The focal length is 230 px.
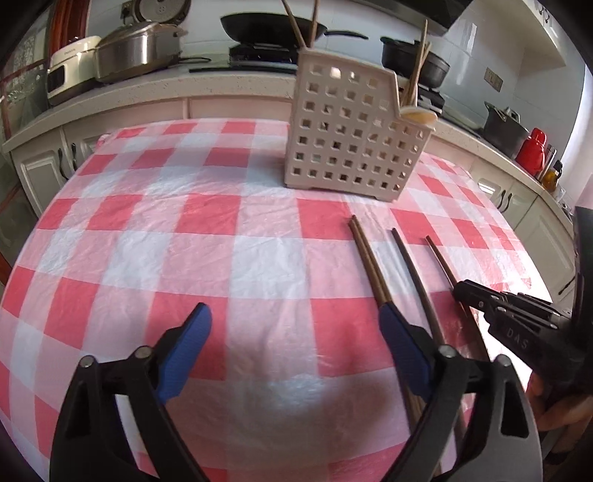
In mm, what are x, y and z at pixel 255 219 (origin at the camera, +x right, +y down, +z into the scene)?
(-37, -22, 205)

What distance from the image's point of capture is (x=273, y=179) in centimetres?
25.4

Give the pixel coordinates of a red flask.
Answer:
(532, 148)

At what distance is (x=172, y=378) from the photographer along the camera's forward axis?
0.220 feet

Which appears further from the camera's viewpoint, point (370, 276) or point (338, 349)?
point (370, 276)

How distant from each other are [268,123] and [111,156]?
28.6 cm

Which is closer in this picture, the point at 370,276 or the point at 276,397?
the point at 276,397

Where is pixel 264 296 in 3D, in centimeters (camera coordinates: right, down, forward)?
(-2.2, 3.6, 15.5)

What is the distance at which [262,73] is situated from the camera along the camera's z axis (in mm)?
343

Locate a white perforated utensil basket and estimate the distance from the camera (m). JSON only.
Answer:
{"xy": [352, 134], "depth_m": 0.197}

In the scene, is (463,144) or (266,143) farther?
(463,144)

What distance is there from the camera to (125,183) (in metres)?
0.215

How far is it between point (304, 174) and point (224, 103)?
0.872ft

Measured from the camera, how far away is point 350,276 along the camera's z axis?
0.587ft

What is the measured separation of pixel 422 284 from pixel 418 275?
1.5 centimetres

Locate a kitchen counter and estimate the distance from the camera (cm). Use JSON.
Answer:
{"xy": [222, 83], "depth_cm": 31.3}

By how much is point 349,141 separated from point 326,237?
0.097 m

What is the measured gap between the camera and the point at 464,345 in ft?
0.475

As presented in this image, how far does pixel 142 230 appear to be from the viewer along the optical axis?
174 mm

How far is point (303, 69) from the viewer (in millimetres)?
150
